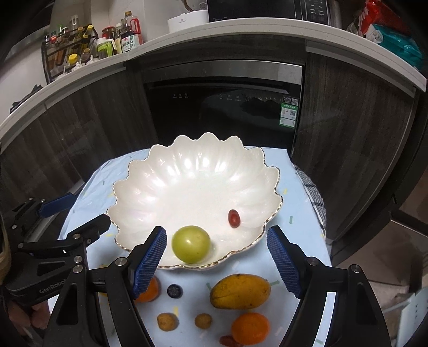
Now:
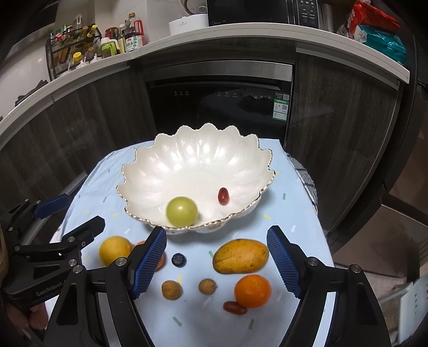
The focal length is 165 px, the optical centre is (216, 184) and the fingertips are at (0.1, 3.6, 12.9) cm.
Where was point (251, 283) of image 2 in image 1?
[249, 324]
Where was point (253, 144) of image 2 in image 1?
[258, 158]
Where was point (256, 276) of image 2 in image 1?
[254, 315]
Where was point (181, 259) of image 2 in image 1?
[177, 291]
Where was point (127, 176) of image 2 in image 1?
[119, 195]
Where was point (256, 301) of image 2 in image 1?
[253, 340]
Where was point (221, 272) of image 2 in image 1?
[218, 308]
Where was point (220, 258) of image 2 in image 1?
[217, 295]
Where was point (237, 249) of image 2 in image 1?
[236, 287]
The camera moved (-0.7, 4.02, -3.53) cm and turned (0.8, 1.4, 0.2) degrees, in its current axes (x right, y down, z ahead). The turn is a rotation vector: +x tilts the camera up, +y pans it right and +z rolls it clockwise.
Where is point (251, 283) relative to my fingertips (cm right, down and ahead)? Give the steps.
Same point in image 1: (249, 324)
Lens distortion: too large to triangulate
Estimated depth ≈ 16.4 cm
Right of the camera ≈ 4.1 cm
Down from the camera ≈ 11.6 cm
Offset = (right, down, depth) − fingertips = (4.1, 11.6, 16.4) − (0.1, 3.6, 12.9) = (4.0, 8.0, 3.5) cm
Would closing now pinch that exact spot? no
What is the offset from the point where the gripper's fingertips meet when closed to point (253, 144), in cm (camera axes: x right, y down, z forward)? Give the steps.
Same point in image 1: (258, 158)
Lens distortion: too large to triangulate
Estimated depth ≈ 32.9 cm
Right of the camera ≈ 7.6 cm
Down from the camera ≈ -8.3 cm
Offset = (right, down, depth) − fingertips = (7.6, -8.3, 32.9) − (0.1, 3.6, 12.9) = (7.5, -11.9, 20.0) cm
Would closing now pinch that exact spot? no
